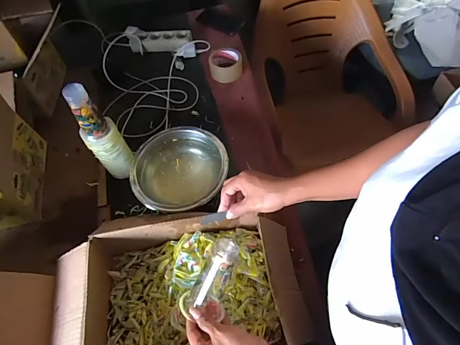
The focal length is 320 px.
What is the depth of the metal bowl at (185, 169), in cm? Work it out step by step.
Opposite edges: (130, 173), (228, 172)
True span ≈ 23.4 cm
Apparent span = √((228 − 130)² + (173 − 172)²) = 98 px
Depth = focal length × true span ÷ apparent span = 320 × 23.4 ÷ 98 = 76.4 cm
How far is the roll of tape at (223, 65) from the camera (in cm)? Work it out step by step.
Opposite edges: (225, 48), (225, 83)
True span ≈ 10.7 cm
Apparent span = 83 − 48 = 35 px
Depth = focal length × true span ÷ apparent span = 320 × 10.7 ÷ 35 = 97.8 cm
